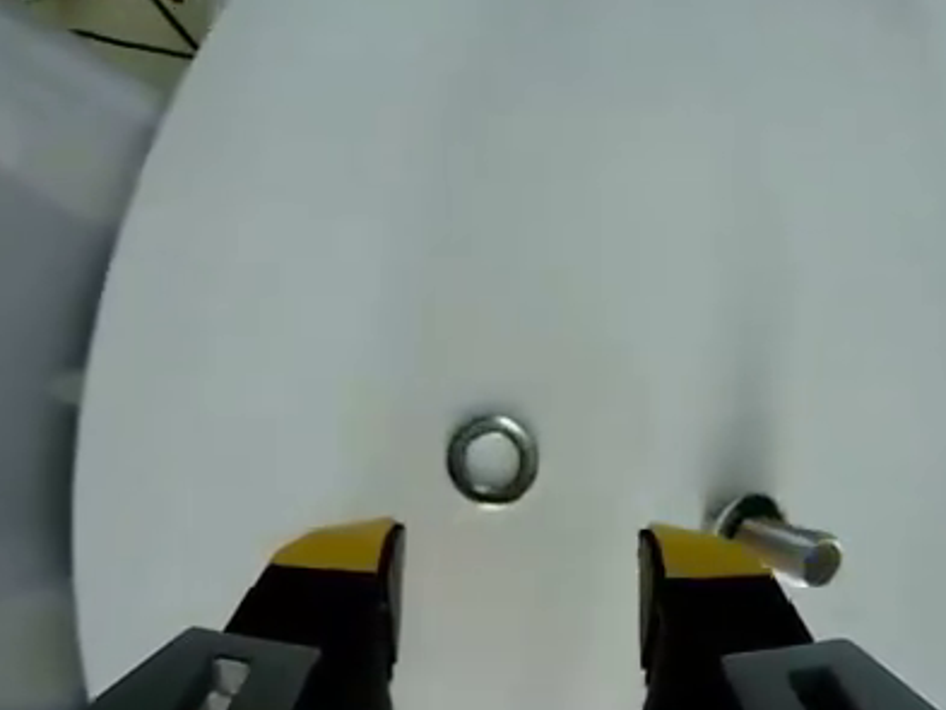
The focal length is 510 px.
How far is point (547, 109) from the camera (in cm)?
23.0
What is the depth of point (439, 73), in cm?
23.6
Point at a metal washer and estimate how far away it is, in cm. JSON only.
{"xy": [489, 424], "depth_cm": 19.4}
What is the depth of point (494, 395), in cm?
19.7
